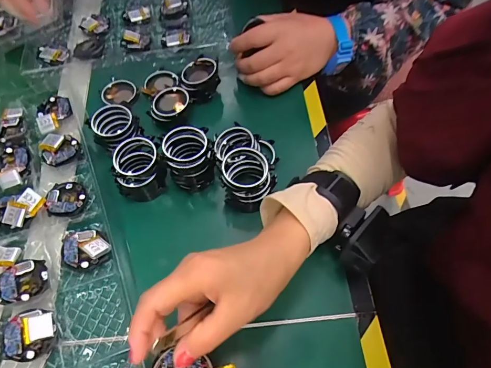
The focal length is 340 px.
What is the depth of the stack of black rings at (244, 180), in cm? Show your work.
Endpoints: (247, 147), (247, 213)
True size ≈ 6.9 cm
Size in the image = 213 - 147 = 66 px
Distance from the camera = focal length · true size / size in the image = 340 · 6.9 / 66 = 35.5 cm
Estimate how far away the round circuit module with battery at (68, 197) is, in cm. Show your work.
Endpoints: (45, 199), (87, 199)
True size ≈ 4.5 cm
Size in the image = 87 - 45 = 42 px
Distance from the camera = focal length · true size / size in the image = 340 · 4.5 / 42 = 36.4 cm
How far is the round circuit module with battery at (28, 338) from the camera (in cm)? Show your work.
Endpoints: (1, 335), (56, 335)
True size ≈ 4.7 cm
Size in the image = 56 - 1 = 55 px
Distance from the camera = focal length · true size / size in the image = 340 · 4.7 / 55 = 29.1 cm
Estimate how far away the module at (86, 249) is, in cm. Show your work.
Endpoints: (61, 248), (111, 248)
True size ≈ 4.9 cm
Size in the image = 111 - 61 = 50 px
Distance from the camera = focal length · true size / size in the image = 340 · 4.9 / 50 = 33.3 cm
